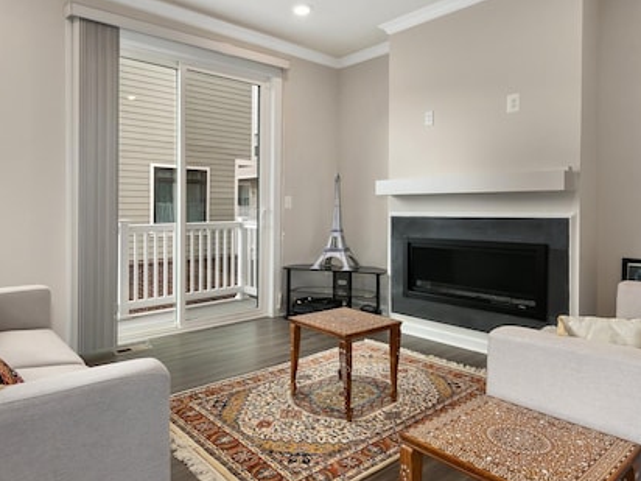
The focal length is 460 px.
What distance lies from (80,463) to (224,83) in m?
3.91

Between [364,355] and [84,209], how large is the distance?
2.38 meters

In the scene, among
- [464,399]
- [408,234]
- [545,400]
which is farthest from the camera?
[408,234]

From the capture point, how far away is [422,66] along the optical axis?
4043mm

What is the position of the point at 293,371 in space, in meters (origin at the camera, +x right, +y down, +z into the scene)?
(-0.16, 0.76, 2.75)

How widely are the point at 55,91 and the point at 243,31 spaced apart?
1.84m

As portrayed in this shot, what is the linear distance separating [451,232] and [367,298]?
1458mm

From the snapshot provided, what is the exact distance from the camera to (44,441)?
1172 mm

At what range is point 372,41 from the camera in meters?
4.69

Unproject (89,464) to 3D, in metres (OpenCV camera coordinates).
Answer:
(-0.62, 0.59, 1.24)

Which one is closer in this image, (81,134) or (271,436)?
(271,436)

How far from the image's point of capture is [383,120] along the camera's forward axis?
4.86m

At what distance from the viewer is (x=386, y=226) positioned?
15.9 feet

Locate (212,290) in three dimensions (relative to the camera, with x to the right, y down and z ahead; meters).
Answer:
(-1.18, 0.53, 4.98)

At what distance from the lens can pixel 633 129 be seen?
3275 millimetres

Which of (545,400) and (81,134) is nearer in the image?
(545,400)

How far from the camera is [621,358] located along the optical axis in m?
1.49

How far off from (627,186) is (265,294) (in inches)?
129

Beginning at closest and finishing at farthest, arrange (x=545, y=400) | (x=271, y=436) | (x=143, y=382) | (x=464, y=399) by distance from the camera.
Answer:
(x=143, y=382), (x=545, y=400), (x=271, y=436), (x=464, y=399)

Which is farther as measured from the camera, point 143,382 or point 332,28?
point 332,28

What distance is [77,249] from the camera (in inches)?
133

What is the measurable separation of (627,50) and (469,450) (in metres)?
3.23

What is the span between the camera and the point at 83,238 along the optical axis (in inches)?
133
